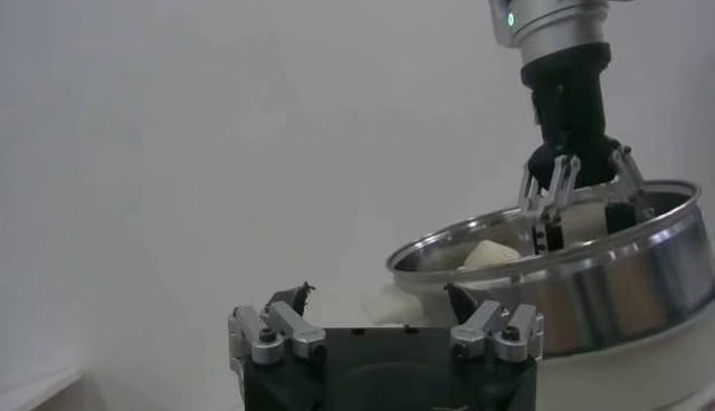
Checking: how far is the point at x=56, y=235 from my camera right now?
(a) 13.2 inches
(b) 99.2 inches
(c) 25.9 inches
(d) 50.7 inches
c

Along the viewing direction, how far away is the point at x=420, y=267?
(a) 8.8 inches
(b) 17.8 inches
b

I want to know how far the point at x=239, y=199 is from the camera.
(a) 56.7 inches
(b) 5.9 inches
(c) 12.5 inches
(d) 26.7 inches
d

